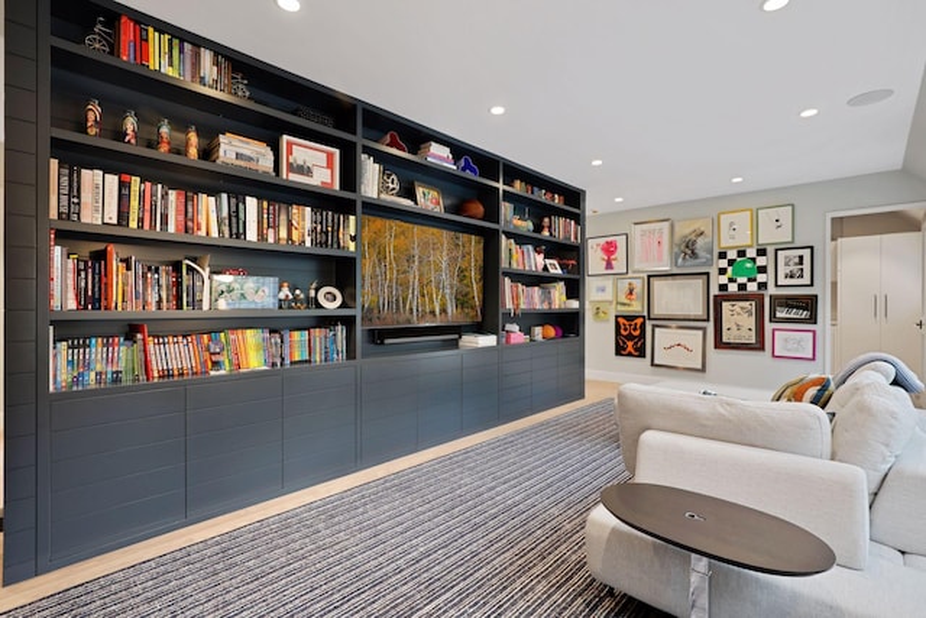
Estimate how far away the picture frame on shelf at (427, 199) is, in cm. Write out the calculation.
Edges: (415, 182), (443, 212)
True size ≈ 33.9 cm
Size in pixels = sqrt((443 - 415)^2 + (212 - 182)^2) = 41 px
Focal length ≈ 440 px
Distance = focal length * true size / size in pixels = 440 * 33.9 / 41 = 363.8 cm
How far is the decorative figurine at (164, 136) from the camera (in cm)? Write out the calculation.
Edges: (164, 118), (164, 153)
True size ≈ 18.0 cm
Size in pixels = 153 - 118 = 35 px
Distance = focal length * true size / size in pixels = 440 * 18.0 / 35 = 226.3 cm
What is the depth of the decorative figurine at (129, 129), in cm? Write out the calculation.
Edges: (131, 110), (129, 144)
True size ≈ 16.9 cm
Size in pixels = sqrt((131 - 129)^2 + (144 - 110)^2) = 34 px
Distance = focal length * true size / size in pixels = 440 * 16.9 / 34 = 218.7 cm
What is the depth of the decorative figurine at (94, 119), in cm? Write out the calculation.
Edges: (93, 99), (93, 136)
True size ≈ 17.7 cm
Size in pixels = 136 - 99 = 37 px
Distance = focal length * true size / size in pixels = 440 * 17.7 / 37 = 210.5 cm
